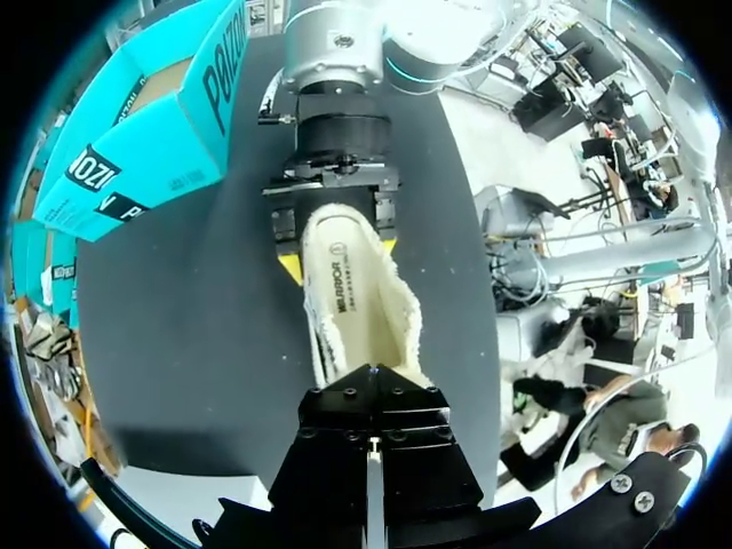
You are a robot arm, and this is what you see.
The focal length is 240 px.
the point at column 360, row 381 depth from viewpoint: 0.10 metres
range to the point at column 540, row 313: 0.90 metres
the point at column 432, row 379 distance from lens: 0.29 metres
